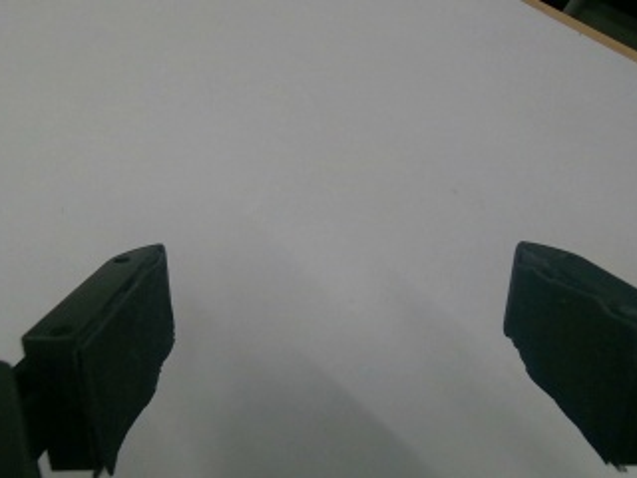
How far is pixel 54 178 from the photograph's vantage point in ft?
0.480

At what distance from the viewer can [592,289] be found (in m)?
0.073

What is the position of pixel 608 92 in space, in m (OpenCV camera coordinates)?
(0.201, -0.102, 0.307)

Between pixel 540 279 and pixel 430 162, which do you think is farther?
pixel 430 162

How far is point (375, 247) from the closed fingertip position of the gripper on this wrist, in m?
0.056

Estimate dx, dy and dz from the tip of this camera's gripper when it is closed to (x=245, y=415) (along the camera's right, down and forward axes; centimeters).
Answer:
(-2.4, 4.2, 0.5)

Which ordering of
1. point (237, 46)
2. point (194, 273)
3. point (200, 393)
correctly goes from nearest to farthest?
point (200, 393), point (194, 273), point (237, 46)

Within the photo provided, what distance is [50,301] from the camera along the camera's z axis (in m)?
0.122

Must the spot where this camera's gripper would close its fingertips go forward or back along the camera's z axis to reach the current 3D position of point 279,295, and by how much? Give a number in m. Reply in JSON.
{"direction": "forward", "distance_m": 0.030}

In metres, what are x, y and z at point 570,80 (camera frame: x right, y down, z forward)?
(0.174, -0.110, 0.304)

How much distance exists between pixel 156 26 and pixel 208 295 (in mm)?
156

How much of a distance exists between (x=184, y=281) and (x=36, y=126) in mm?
87

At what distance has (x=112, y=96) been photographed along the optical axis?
0.583 ft

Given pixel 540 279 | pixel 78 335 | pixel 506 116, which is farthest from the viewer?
pixel 506 116

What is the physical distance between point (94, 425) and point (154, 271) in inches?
1.14

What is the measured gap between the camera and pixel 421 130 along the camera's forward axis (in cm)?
22.1

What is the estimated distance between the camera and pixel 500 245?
0.185 meters

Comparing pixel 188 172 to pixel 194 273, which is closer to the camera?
pixel 194 273

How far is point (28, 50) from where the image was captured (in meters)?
0.181

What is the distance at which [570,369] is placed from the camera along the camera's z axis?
3.02 inches

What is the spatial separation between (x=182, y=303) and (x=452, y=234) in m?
0.112

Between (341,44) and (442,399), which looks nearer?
(442,399)

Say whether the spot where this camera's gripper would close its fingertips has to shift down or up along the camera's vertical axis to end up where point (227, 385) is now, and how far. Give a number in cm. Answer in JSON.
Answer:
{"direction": "down", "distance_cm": 3.5}

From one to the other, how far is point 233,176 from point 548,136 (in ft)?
0.608

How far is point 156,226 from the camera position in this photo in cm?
14.6

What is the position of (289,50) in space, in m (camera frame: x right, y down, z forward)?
(-0.016, -0.102, 0.234)

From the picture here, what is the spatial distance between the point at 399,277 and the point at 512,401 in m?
0.054
